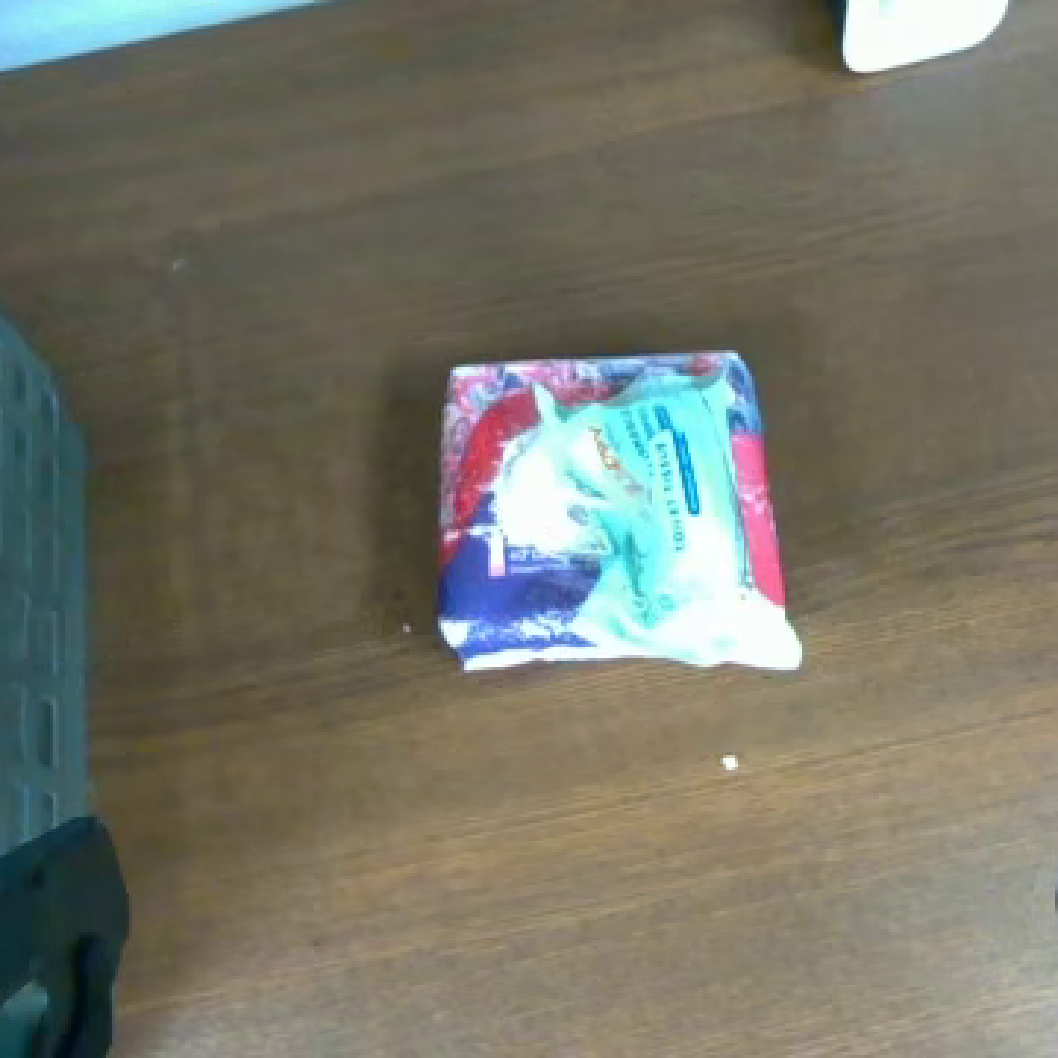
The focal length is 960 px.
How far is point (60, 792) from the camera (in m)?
0.375
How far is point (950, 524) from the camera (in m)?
0.423
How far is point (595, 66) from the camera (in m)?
0.527
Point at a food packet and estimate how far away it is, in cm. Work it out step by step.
Pixel: (606, 509)
Edges: (442, 511), (771, 511)
Span in the image = 771 - 442 = 329 px
Real span ≈ 13.1 cm
Distance = focal length × real span / span in the image = 960 × 13.1 / 329 = 38.2 cm
